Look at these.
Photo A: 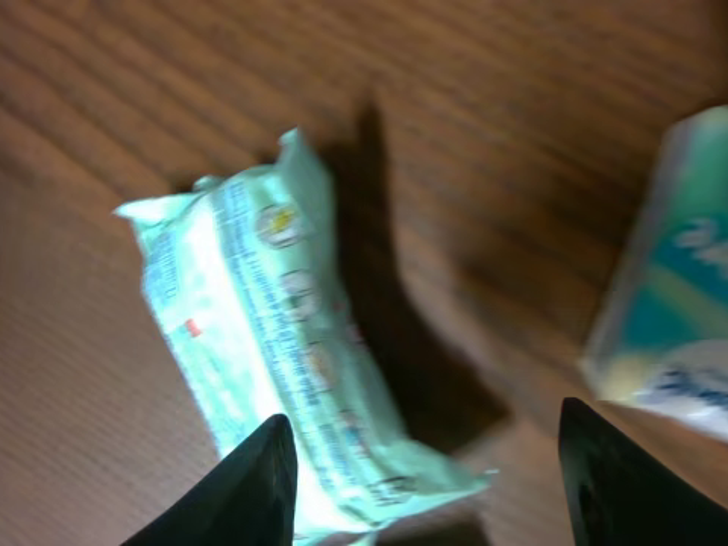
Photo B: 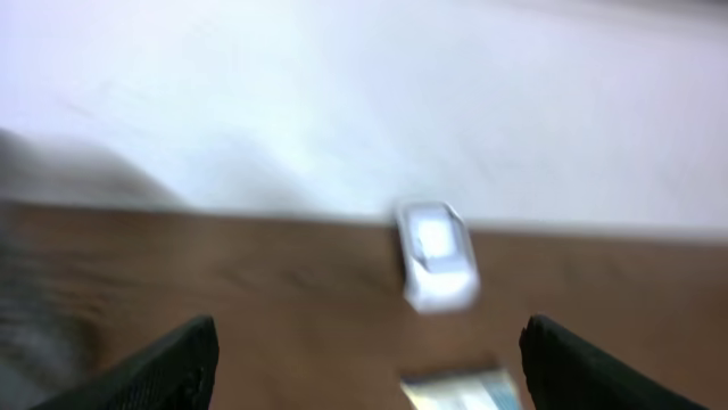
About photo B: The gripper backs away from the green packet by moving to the left.
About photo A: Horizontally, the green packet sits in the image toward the left.
